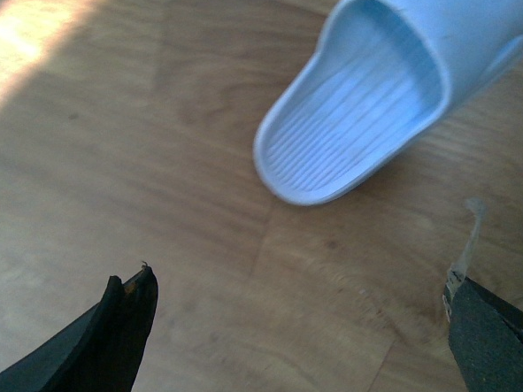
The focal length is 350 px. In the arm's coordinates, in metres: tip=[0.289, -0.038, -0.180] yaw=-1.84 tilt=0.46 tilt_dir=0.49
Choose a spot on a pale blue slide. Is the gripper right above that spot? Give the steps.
Pale blue slide: at (401, 57)
Spot straight below the gripper: (352, 192)
Error right in the picture ≈ 0.027 m
Error up in the picture ≈ 0.093 m
Picture right, in the arm's axes = (cos(yaw), sin(yaw)) = (cos(-1.84), sin(-1.84)) = (-0.266, -0.964)
Picture up, in the arm's axes = (-sin(yaw), cos(yaw)) = (0.964, -0.266)
Move = error right × picture right + error up × picture up = 0.027 × (-0.266, -0.964) + 0.093 × (0.964, -0.266) = (0.082, -0.051) m
Goal = tip + move = (0.289, -0.038) + (0.082, -0.051) = (0.371, -0.089) m
Length of the move = √(0.082² + (-0.051)²) = 0.097 m
Lined up (within 0.02 m)? 0.097 ≥ 0.02, so no
